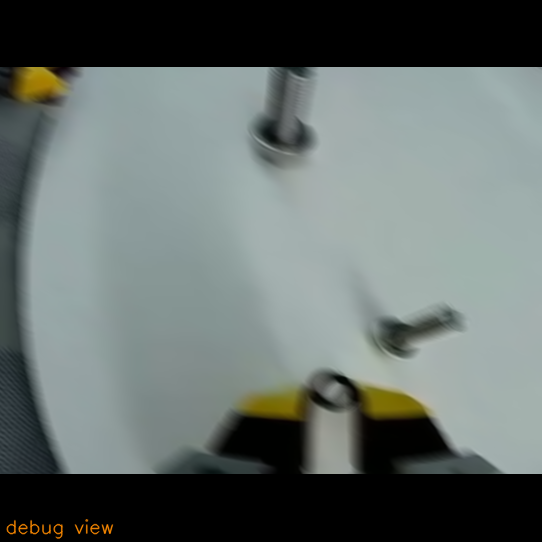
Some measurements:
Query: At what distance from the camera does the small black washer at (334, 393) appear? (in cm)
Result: 13.6 centimetres.
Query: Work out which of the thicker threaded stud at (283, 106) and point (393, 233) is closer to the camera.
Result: The thicker threaded stud at (283, 106).
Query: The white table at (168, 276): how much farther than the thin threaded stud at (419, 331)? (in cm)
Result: 4.9 centimetres.
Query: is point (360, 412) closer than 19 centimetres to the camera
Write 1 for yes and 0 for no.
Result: 1
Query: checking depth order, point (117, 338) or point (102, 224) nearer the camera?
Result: Point (117, 338).
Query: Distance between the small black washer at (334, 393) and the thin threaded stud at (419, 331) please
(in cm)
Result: 5.6 centimetres.
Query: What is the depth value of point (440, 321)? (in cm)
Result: 9.3 centimetres.
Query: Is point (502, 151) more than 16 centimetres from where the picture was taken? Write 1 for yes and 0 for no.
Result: 1
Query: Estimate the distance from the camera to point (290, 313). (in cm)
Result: 15.3 centimetres.
